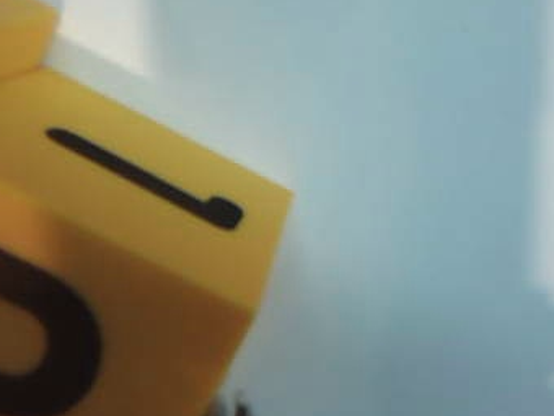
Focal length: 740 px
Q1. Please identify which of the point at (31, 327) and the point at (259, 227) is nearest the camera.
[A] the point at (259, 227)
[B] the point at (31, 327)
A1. [B]

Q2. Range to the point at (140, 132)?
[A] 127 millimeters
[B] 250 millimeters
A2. [A]

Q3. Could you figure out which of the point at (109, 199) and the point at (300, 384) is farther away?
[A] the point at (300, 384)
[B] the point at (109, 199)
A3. [A]

